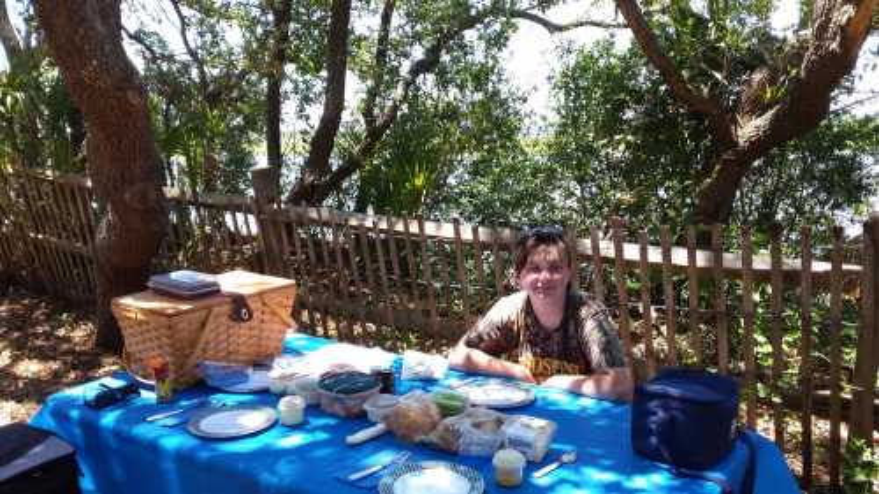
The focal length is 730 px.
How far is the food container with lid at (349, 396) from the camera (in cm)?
236.9
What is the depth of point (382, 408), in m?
2.299
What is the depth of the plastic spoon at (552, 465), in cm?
195.7
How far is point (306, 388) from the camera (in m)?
2.467
